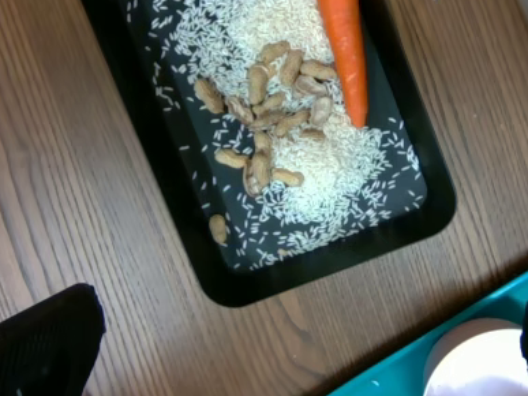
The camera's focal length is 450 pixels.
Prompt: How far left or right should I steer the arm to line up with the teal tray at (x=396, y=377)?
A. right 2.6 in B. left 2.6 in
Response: A. right 2.6 in

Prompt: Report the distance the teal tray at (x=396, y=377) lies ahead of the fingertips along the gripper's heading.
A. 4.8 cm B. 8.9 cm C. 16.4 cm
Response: C. 16.4 cm

